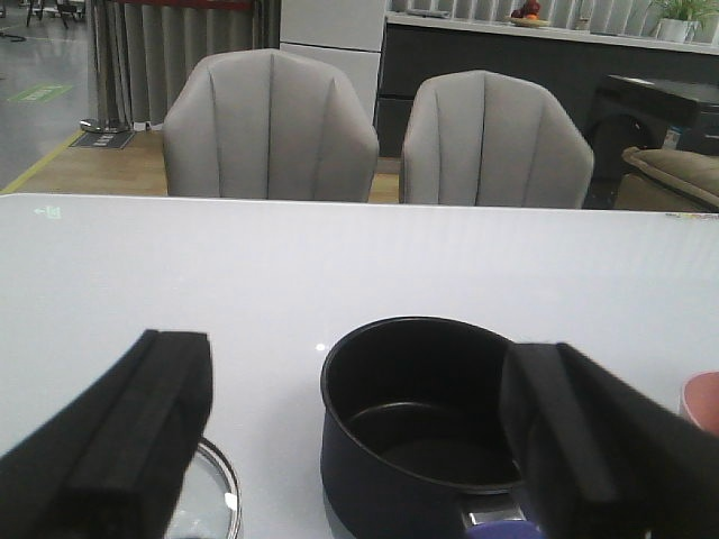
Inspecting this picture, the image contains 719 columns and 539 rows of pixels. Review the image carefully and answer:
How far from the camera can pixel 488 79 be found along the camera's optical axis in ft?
4.607

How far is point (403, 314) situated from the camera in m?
0.618

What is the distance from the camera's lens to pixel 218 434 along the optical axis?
0.431 metres

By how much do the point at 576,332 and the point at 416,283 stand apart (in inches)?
7.56

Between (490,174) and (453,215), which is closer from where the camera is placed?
(453,215)

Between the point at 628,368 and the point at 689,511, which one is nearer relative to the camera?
the point at 689,511

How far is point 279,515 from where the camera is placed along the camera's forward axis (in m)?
0.372

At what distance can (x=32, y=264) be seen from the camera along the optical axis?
63.5 cm

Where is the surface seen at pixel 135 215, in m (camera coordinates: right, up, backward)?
(-0.317, 0.042, -0.781)

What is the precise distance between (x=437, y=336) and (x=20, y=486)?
1.295 feet

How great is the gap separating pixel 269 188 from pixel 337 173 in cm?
18.4

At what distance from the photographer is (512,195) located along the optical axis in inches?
55.09

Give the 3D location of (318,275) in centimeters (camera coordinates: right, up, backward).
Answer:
(-5.2, -3.9, -68.0)

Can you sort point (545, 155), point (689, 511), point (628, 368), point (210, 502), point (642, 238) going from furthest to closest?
point (545, 155) > point (642, 238) > point (628, 368) > point (210, 502) > point (689, 511)

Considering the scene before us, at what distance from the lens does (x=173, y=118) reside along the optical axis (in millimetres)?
1181

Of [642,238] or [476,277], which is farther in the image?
[642,238]

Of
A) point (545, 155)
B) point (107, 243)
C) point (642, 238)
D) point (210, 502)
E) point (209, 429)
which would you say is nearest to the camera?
point (210, 502)

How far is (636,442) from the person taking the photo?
0.249ft

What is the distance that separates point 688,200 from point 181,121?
139.6 cm

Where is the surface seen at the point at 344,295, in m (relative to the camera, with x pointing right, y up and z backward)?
(-0.019, -0.060, -0.642)

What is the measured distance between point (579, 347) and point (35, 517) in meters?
0.603

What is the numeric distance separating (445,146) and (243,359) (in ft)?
3.123

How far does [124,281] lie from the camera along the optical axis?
0.623 m
